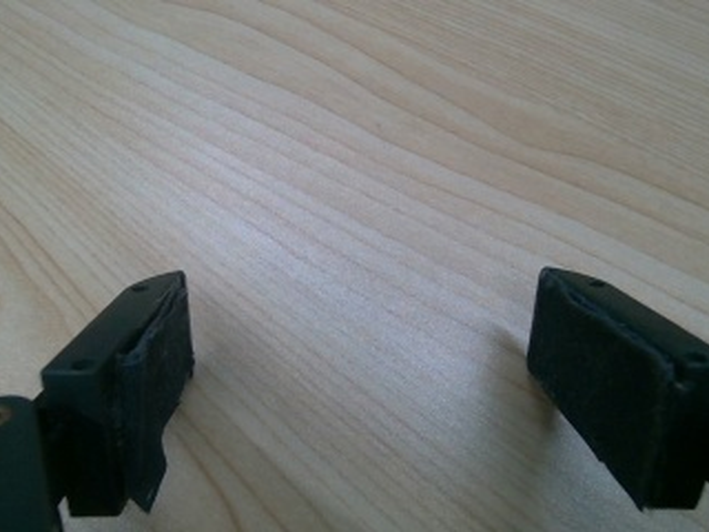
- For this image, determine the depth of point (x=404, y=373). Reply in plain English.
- From where the picture was taken, point (x=404, y=373) is about 0.108 metres away.
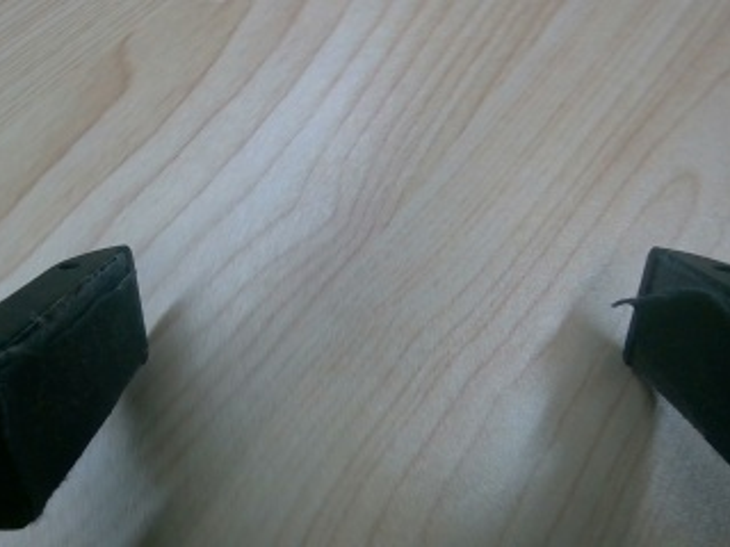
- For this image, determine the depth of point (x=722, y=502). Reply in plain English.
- From where the picture was taken, point (x=722, y=502) is about 0.106 metres away.
